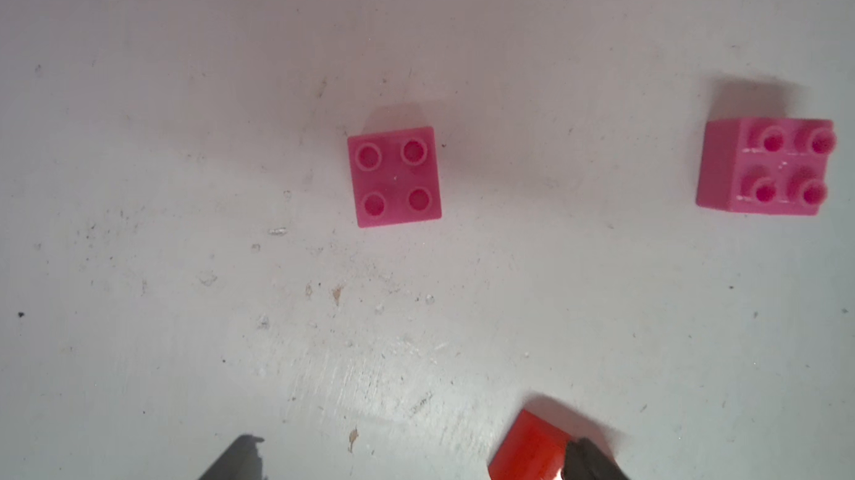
> In image coordinates, is the end effector's position right of the red brick at (527, 469)? Reply YES or NO.
NO.
> Left or right: which way does the pink brick at (393, 177) travel to reach the red brick at (527, 469) in this shot?
Right.
> In the image, should the pink brick at (393, 177) move up or down to reach the red brick at (527, 469)?
Down.
